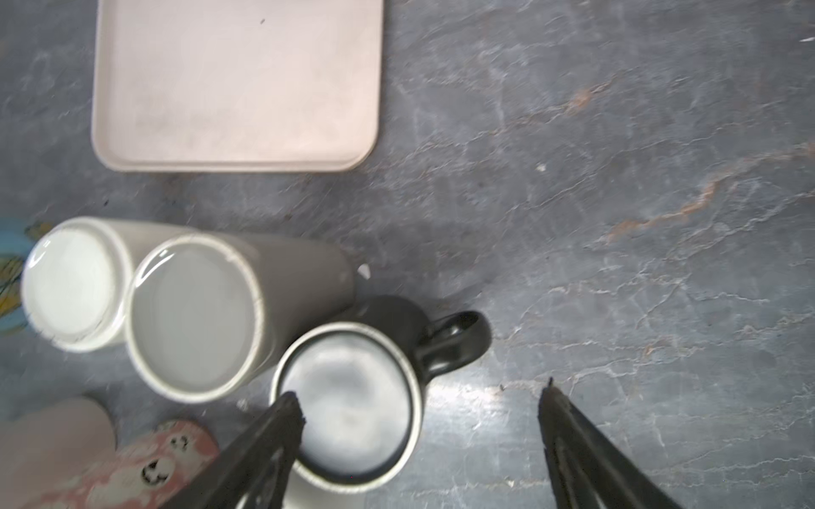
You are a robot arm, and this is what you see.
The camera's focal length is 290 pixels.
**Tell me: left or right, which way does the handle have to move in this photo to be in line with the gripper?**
left

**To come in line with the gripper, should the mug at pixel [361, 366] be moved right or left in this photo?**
right

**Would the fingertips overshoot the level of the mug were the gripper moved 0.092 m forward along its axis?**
yes

